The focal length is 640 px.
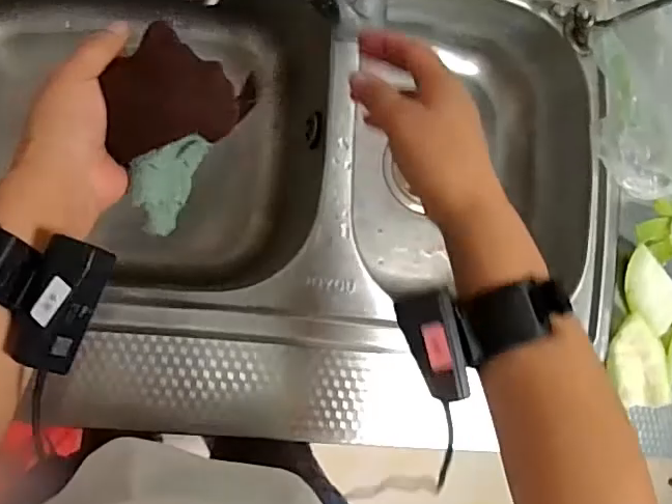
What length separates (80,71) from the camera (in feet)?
1.11

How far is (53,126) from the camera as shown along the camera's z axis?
0.33 meters

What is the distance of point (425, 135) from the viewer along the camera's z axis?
1.199ft

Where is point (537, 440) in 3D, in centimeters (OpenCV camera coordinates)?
(11.5, 9.9, 33.2)

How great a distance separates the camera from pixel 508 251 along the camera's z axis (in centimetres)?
35.4

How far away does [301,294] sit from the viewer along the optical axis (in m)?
0.69

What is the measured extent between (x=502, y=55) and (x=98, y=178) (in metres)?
0.52

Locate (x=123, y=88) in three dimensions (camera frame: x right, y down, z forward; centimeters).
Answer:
(-11.8, -10.0, 34.8)

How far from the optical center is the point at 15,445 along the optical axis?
0.82 meters

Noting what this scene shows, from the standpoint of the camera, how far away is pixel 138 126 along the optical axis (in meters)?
0.35

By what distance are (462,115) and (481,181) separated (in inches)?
1.63

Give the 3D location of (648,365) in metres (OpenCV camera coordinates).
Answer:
(0.328, 0.097, 0.601)

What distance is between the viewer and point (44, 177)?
32.2cm

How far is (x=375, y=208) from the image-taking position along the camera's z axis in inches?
28.65

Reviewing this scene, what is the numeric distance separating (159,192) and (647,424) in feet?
1.90
